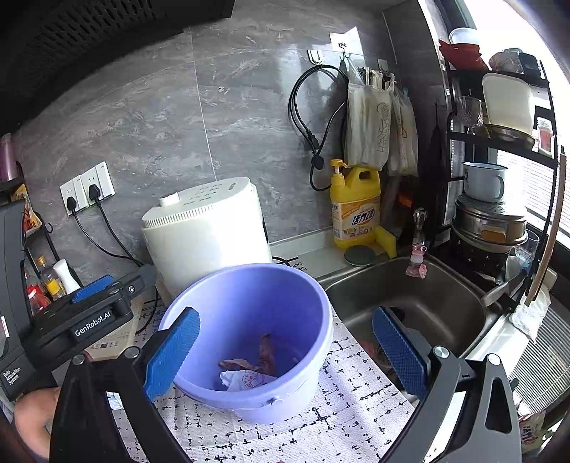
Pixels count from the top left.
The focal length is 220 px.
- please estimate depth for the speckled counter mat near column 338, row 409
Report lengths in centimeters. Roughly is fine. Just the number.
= 24
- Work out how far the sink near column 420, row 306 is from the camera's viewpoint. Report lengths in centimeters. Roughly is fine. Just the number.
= 51
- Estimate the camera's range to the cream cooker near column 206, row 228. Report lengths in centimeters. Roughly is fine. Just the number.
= 28
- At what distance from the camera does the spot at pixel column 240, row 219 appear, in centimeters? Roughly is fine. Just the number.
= 30
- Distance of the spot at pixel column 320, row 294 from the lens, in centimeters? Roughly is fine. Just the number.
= 23
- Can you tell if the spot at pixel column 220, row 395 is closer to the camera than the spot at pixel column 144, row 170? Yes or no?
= yes
